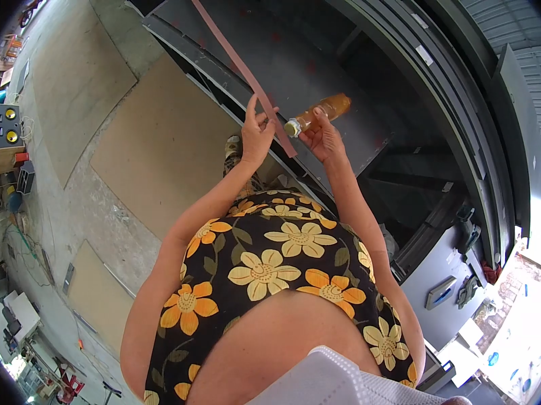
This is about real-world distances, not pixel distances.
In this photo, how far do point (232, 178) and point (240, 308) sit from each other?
26.5 centimetres

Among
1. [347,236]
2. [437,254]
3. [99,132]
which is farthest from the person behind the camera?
[99,132]

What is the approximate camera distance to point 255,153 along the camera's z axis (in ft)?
1.33

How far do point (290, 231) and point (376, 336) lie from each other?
0.566ft

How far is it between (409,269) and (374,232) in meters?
0.33

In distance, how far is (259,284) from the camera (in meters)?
0.20

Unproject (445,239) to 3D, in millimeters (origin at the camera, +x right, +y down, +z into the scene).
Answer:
(583, 125, 509)

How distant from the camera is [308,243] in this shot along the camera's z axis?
257mm

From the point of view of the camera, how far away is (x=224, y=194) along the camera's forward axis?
38.8 cm

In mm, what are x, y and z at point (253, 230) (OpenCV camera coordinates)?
(-22, 35, 263)

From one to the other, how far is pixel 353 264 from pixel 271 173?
1.05m

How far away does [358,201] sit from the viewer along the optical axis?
1.271 feet

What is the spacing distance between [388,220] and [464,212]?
1.00 metres

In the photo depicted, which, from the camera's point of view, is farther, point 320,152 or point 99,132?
point 99,132

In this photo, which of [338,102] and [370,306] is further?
[338,102]

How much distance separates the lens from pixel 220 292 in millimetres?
191

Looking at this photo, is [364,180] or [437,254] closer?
[437,254]

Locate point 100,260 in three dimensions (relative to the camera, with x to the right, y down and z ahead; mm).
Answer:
(-1348, 451, 1200)

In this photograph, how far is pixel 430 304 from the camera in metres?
0.53

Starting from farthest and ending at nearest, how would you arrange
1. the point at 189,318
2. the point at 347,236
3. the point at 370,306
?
the point at 347,236
the point at 370,306
the point at 189,318

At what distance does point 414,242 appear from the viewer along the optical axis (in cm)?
57.4

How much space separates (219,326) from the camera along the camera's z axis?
0.16m

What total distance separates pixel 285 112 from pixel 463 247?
0.76 meters
